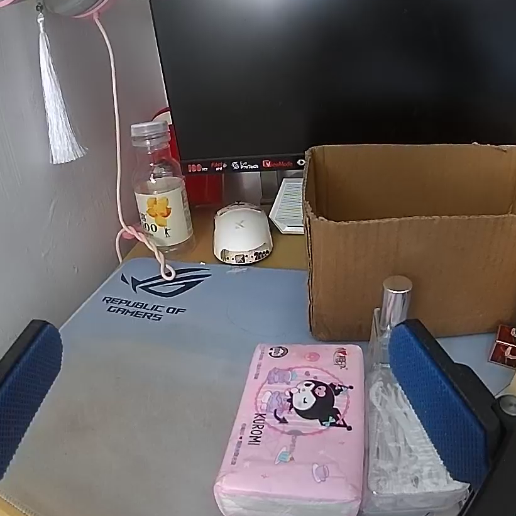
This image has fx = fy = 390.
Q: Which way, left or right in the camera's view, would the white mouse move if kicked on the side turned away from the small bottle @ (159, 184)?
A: left
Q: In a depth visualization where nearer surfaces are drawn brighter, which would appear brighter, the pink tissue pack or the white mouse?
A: the pink tissue pack
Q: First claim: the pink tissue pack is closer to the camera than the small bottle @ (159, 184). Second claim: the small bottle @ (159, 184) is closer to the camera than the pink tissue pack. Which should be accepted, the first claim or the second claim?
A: the first claim
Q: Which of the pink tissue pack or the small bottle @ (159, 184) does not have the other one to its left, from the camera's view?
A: the small bottle
